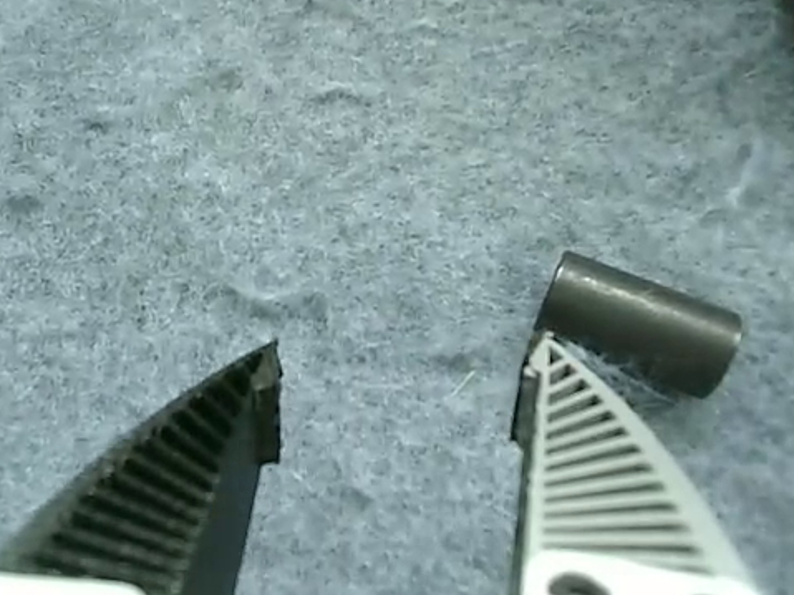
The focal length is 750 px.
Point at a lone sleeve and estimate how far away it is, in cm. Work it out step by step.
Location: (640, 324)
Edge pixels: (624, 368), (656, 283)
Apparent span = sqrt((656 - 624)**2 + (368 - 283)**2) = 91 px
Physical span ~ 1.8 cm
Distance = focal length * physical span / apparent span = 750 * 1.8 / 91 = 14.8 cm
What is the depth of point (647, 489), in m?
0.091
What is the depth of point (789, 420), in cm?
14.5
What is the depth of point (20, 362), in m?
0.182
